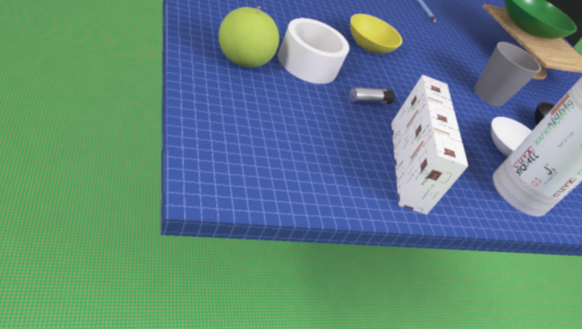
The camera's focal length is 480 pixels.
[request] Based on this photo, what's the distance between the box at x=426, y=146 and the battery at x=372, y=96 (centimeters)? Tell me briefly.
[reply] roughly 16.7 centimeters
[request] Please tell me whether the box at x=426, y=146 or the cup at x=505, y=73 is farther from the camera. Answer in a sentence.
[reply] The cup lies farther out.
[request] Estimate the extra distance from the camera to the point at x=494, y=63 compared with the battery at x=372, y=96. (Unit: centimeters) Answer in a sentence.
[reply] My estimate is 11.6 centimeters.
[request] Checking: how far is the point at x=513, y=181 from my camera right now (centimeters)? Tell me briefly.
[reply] About 64.4 centimeters from the camera.
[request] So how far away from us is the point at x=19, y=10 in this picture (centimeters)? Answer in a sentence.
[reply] It's about 176.0 centimeters away.
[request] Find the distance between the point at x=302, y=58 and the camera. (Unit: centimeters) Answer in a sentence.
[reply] The depth is 67.2 centimeters.
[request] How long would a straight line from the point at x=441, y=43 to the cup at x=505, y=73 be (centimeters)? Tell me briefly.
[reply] 19.6 centimeters
